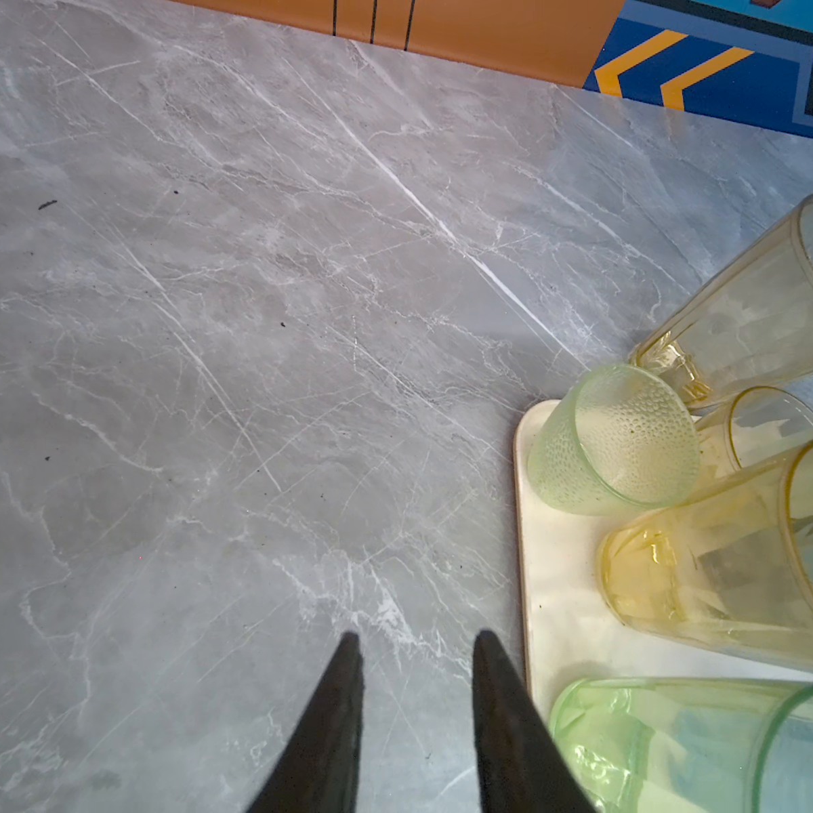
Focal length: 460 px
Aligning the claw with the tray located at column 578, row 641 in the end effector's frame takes 0.095 m to the right and 0.151 m down.
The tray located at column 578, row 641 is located 0.214 m from the end effector's fingertips.
